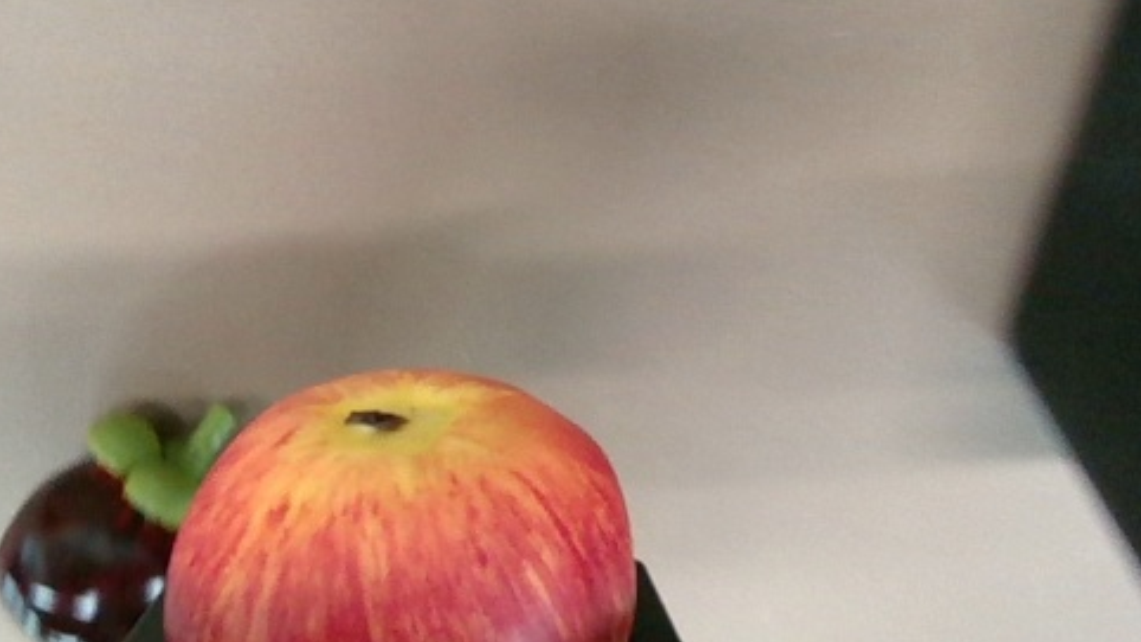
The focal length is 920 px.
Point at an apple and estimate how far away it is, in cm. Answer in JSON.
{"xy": [401, 574], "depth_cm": 11.4}
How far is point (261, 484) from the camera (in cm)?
12.5
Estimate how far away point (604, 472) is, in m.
0.136
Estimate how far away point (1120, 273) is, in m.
0.198
